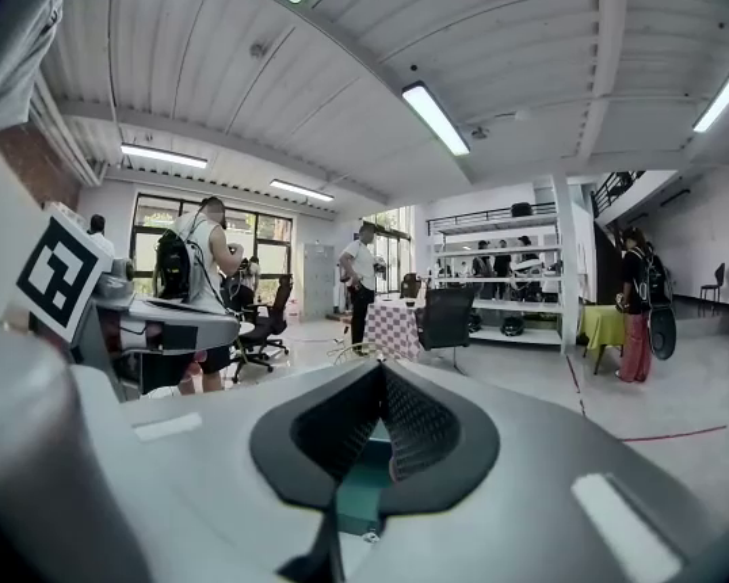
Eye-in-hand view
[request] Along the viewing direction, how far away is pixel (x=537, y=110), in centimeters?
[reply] 122.1 centimeters.
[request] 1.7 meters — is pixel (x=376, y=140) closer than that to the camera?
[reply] No.
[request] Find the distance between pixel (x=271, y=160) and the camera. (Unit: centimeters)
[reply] 248.2 centimeters.
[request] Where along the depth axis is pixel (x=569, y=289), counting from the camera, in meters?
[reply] 2.177 meters.
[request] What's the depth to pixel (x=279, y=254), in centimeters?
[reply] 497.0 centimeters.
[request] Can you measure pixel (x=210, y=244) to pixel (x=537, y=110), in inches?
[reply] 126.9 inches.
